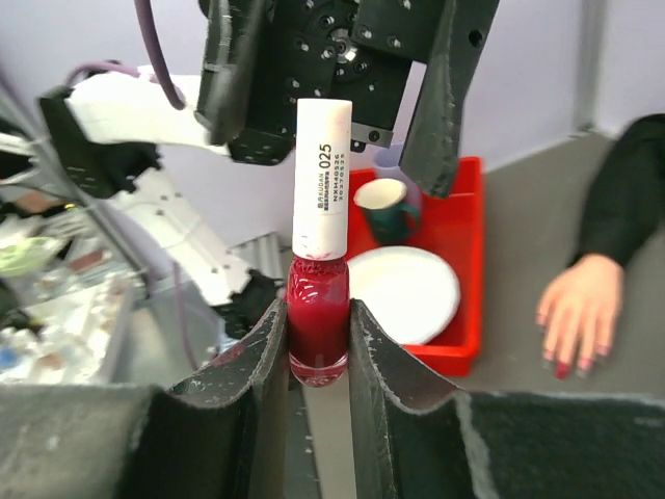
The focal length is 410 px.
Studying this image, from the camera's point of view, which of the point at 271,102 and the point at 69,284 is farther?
the point at 69,284

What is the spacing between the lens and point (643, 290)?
0.546 m

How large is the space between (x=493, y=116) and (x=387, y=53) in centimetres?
75.6

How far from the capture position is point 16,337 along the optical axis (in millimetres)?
785

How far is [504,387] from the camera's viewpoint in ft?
1.670

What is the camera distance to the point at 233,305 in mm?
553

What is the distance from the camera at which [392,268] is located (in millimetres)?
681

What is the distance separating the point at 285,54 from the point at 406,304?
48.4cm

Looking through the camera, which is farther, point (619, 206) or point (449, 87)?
point (619, 206)

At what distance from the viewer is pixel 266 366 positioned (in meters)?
0.089

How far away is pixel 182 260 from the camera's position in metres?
0.530

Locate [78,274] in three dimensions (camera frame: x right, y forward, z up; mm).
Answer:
(-636, 1010, -55)

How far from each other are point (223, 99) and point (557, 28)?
87.0 centimetres

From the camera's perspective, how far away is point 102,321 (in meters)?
0.791

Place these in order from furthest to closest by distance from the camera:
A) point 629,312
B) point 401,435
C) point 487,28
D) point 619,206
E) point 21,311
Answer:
1. point 21,311
2. point 619,206
3. point 629,312
4. point 487,28
5. point 401,435

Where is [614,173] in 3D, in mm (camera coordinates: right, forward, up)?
(462, 658, 131)

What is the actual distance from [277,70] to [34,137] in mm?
687

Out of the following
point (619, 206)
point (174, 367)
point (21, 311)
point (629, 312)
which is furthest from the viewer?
point (21, 311)

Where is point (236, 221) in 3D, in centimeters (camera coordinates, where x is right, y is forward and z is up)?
(-21.1, 89.4, 6.8)

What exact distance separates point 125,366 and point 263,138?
616mm

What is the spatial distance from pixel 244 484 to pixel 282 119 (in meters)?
0.179

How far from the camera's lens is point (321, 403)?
571 millimetres

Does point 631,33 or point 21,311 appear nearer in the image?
point 631,33
